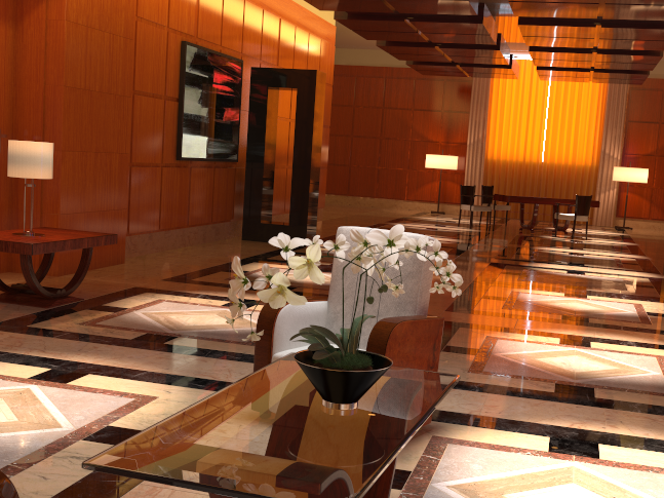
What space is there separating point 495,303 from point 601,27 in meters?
5.39

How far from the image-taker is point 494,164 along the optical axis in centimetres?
2367

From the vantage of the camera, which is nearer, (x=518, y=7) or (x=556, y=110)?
(x=518, y=7)

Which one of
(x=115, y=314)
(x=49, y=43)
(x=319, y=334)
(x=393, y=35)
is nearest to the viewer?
(x=319, y=334)

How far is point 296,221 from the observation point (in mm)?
13101

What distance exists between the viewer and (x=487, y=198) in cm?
2053

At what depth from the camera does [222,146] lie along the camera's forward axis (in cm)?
1261

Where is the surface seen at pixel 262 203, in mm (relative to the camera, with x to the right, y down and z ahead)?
(-1012, -654, 13234)

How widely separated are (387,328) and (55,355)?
244 centimetres

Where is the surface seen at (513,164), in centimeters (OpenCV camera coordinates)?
(470, -218, 2353)

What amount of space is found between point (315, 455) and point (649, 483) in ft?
6.74

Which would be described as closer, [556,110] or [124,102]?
[124,102]

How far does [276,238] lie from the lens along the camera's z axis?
3.14 m

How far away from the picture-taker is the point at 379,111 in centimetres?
2438

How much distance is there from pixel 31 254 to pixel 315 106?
6880 millimetres

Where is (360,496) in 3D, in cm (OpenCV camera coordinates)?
(7, 62, 225)

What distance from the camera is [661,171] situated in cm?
2263

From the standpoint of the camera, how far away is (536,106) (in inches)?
914

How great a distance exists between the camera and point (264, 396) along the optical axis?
3.10m

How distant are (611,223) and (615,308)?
1456 cm

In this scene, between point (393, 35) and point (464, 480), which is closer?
point (464, 480)

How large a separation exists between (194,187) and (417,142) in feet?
42.8

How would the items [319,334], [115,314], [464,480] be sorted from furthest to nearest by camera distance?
[115,314] → [464,480] → [319,334]
